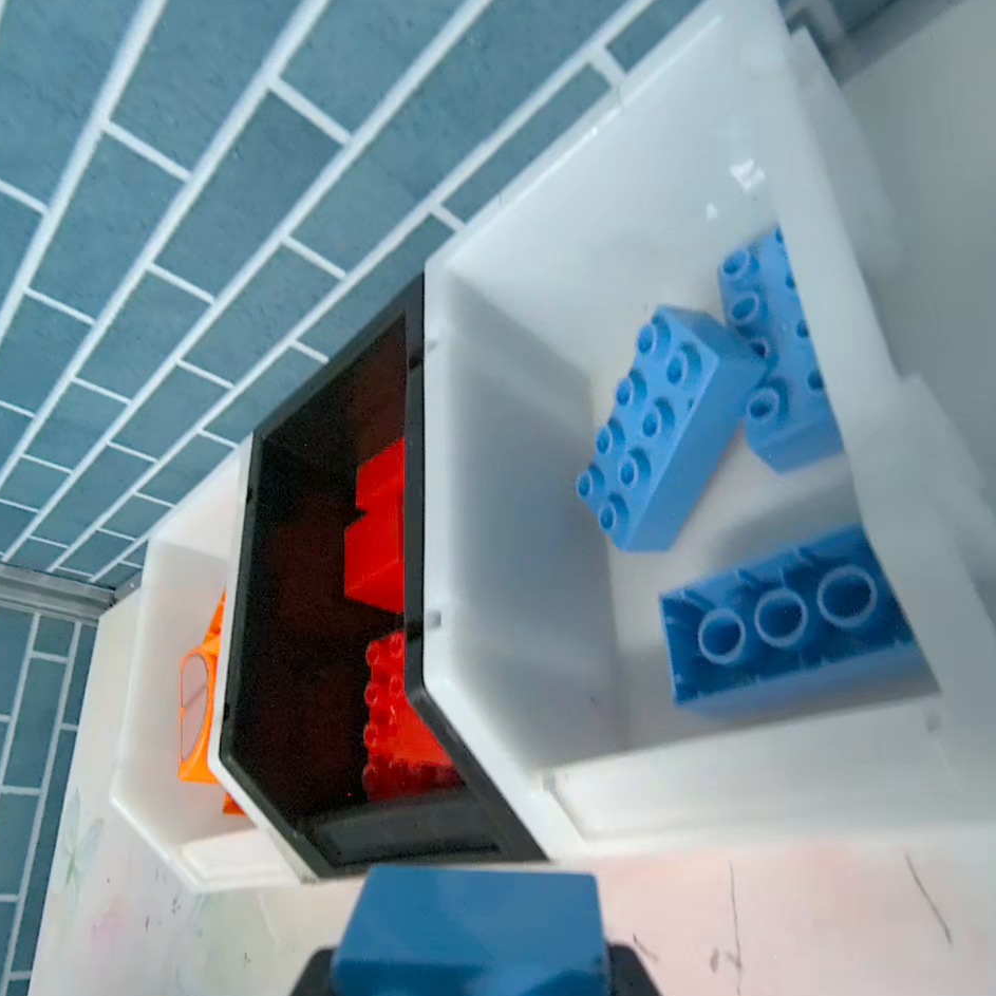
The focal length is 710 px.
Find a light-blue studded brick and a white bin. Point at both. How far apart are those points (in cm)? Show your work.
Light-blue studded brick: at (675, 417), depth: about 20.8 cm
White bin: at (717, 153), depth: about 19.8 cm
Difference across the image: about 6.7 cm
Depth difference = 20.8 - 19.8 = 1.0 cm
Distance = sqrt(difference across the image^2 + depth difference^2) = sqrt(6.7^2 + 1.0^2) = 6.8 cm
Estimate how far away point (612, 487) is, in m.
0.233
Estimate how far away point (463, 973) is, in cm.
7.7
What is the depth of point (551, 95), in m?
0.278
